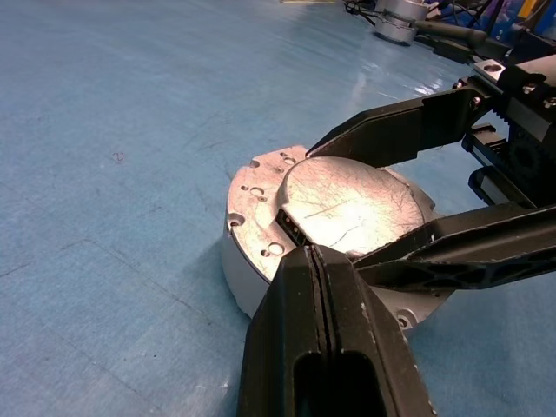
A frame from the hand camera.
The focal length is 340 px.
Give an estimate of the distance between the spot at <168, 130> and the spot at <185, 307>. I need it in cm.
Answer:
Looks like 12.8 cm.
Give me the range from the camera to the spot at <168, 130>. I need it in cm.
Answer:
Roughly 21.2 cm.
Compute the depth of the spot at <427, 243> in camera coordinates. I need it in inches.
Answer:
Depth: 3.8 in.
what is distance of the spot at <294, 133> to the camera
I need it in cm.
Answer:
25.5 cm from the camera.
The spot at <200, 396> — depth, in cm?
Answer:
About 10.2 cm.
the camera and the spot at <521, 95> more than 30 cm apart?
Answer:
nope
